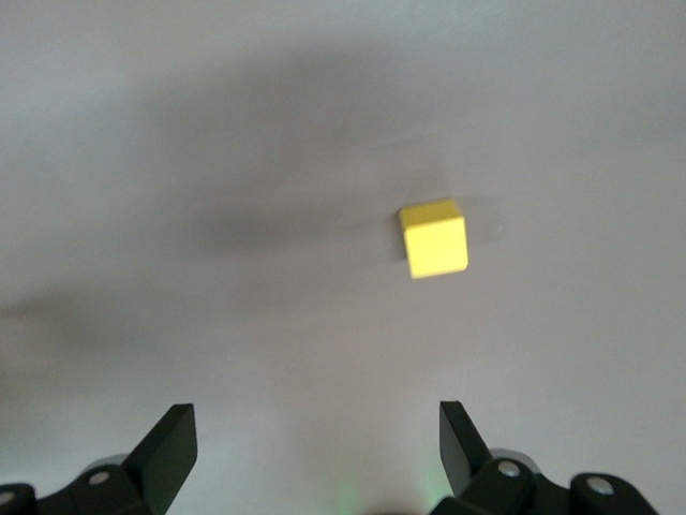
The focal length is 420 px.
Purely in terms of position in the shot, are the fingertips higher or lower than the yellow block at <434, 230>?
Lower

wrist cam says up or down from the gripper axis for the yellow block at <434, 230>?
Up

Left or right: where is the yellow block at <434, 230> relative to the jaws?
Right

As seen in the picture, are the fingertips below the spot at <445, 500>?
No

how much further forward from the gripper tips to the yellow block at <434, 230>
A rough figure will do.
199 millimeters

